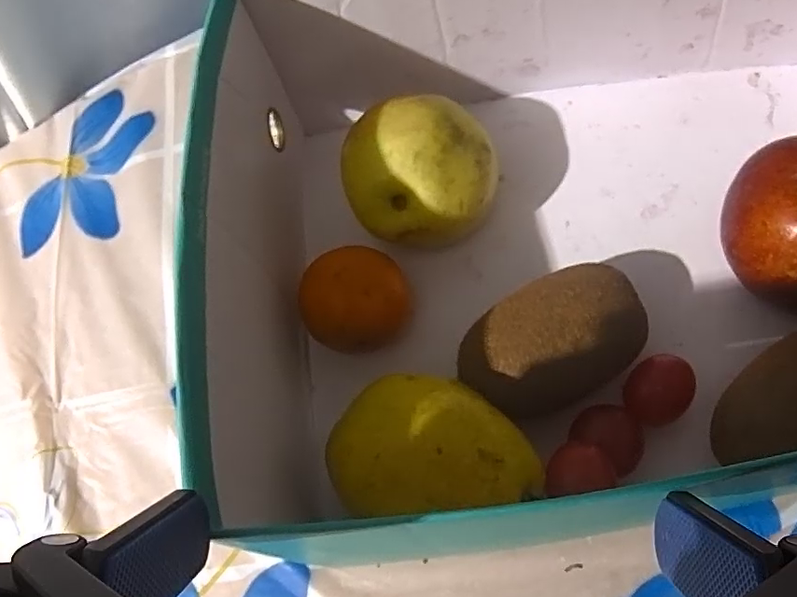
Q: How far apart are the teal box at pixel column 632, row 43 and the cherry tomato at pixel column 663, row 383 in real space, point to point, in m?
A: around 0.157 meters
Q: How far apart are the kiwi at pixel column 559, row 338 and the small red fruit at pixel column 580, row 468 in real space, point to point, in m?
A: around 0.045 meters
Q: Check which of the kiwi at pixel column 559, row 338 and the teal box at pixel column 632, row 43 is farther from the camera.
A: the teal box
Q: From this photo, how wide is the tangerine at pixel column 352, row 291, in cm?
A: around 4.2 centimeters
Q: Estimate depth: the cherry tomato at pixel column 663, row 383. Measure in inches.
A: around 9.3 inches
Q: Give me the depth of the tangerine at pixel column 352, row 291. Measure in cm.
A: around 24.9 centimeters
